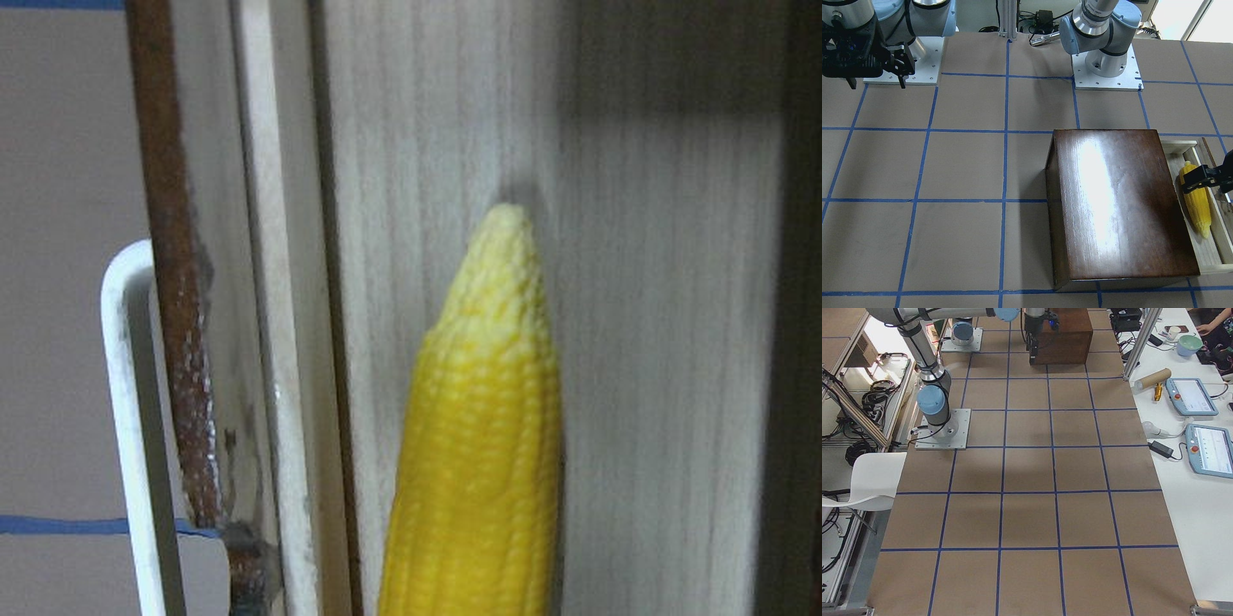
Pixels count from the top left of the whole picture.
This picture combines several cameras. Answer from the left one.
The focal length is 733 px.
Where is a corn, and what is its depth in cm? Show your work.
Pixel: (476, 523)
Edges: (397, 475), (561, 497)
Size in the image = √((561 − 397)² + (497 − 475)²) = 165 px
Real size ≈ 4.7 cm
Depth = focal length × real size / size in the image = 733 × 4.7 / 165 = 20.9 cm
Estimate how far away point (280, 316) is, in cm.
18.8
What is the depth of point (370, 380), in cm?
22.7
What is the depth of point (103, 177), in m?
0.33
